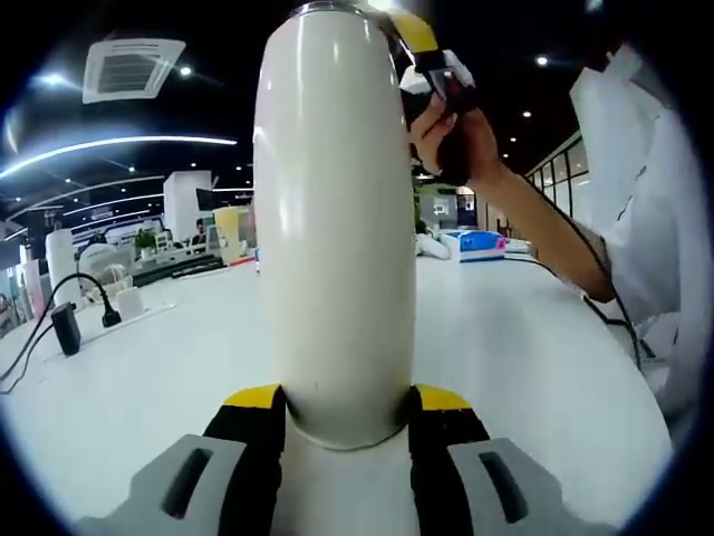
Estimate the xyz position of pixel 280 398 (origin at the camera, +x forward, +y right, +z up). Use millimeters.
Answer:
(87, -34, -54)

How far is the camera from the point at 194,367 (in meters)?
0.150

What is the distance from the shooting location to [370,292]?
73 mm

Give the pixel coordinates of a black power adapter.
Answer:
(67, 329)

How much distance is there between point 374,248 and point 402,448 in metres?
0.093

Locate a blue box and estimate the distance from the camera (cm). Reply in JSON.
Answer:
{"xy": [480, 240], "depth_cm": 47.7}

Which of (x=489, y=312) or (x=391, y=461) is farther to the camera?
(x=489, y=312)

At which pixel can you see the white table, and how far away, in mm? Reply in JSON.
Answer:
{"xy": [524, 346], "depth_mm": 150}

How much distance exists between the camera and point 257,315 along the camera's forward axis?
262mm

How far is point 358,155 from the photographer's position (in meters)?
0.065

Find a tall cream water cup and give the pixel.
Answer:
(335,223)

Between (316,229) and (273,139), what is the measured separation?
36 millimetres

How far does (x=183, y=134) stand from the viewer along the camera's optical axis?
103.27 inches

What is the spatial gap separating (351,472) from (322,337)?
0.214ft

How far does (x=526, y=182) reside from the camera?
0.208 m

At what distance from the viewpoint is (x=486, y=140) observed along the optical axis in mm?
174

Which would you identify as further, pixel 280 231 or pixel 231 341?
pixel 231 341

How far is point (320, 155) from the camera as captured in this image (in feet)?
0.210

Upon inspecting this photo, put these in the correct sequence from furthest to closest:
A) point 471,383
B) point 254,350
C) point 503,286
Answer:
1. point 503,286
2. point 254,350
3. point 471,383

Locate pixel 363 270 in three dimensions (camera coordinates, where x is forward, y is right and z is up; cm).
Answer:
(7.2, 0.1, 0.1)

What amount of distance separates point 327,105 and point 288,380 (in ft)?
0.328
